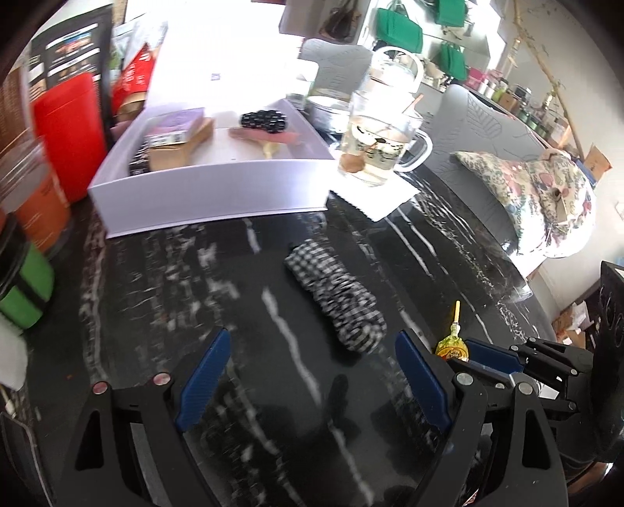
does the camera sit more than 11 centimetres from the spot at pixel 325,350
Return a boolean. True
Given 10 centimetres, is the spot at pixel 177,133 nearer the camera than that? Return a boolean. False
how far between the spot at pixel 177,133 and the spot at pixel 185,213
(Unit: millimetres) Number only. 94
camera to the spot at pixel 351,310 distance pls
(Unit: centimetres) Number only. 14.7
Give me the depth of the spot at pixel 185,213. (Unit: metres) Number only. 0.188
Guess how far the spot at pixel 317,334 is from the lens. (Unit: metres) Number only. 0.162
